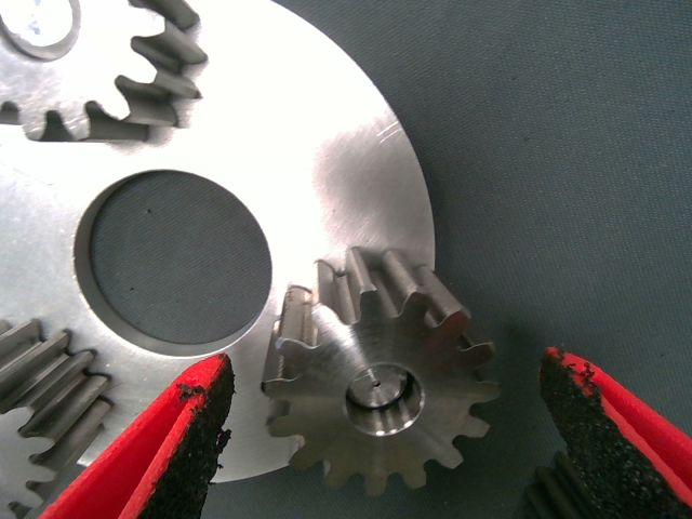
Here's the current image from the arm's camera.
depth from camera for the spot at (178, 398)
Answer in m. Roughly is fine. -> 0.08 metres from the camera.
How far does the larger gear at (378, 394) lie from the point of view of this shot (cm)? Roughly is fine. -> The depth is 9 centimetres.
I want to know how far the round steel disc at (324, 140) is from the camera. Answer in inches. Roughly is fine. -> It's about 4 inches away.
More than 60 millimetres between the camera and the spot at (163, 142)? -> yep
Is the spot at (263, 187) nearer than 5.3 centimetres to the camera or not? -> nope
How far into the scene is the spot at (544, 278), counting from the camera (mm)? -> About 125 millimetres from the camera.
